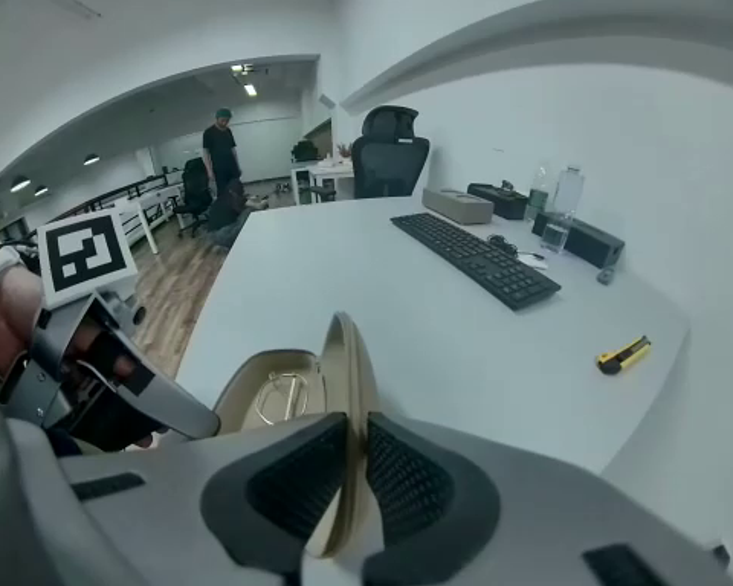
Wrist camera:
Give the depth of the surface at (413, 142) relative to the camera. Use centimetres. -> 109.8 cm
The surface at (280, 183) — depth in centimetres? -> 495.3 cm
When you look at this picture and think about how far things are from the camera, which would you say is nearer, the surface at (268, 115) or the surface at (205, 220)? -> the surface at (205, 220)
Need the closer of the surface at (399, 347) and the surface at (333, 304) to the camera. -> the surface at (399, 347)
